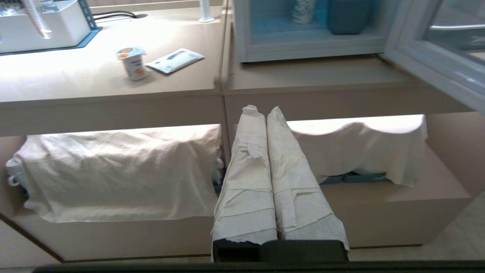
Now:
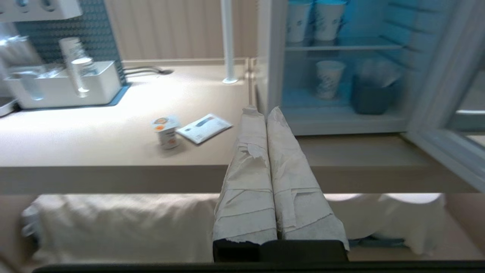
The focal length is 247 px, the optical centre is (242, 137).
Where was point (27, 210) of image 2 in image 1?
[11, 161]
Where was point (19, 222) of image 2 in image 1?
[5, 171]
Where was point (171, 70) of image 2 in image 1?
[145, 14]
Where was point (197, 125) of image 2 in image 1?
[167, 58]
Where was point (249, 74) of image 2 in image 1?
[226, 11]
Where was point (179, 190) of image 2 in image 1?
[152, 122]
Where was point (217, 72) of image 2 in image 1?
[192, 12]
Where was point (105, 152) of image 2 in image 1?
[71, 87]
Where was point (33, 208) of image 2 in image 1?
[16, 159]
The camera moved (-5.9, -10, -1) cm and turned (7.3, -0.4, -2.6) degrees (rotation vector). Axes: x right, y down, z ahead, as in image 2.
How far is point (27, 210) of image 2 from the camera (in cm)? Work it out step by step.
Same point in image 1: (11, 161)
Lens distortion: small
Without the rotation = (11, 161) rotated by (-7.3, 0.4, 2.6) degrees = (9, 182)
Shift in y = 182 - 210 = -28 px
Pixels from centre = 182 - 137 = 45 px
Depth = (focal length * move down - pixels from centre * move ahead) / shift = (247 * (-10) - 45 * (-1)) / (-28) = (-2470 - (-45)) / (-28) = -2425 / (-28) = 86.6 cm
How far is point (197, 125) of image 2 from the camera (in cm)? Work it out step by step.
Same point in image 1: (167, 58)
Lens distortion: small
Without the rotation = (167, 58) rotated by (-7.3, 0.4, 2.6) degrees = (174, 88)
Shift in y = 88 - 125 = -37 px
Pixels from centre = 88 - 137 = -49 px
Depth = (focal length * move down - pixels from centre * move ahead) / shift = (247 * (-10) - (-49) * (-1)) / (-37) = (-2470 - 49) / (-37) = -2519 / (-37) = 68.1 cm
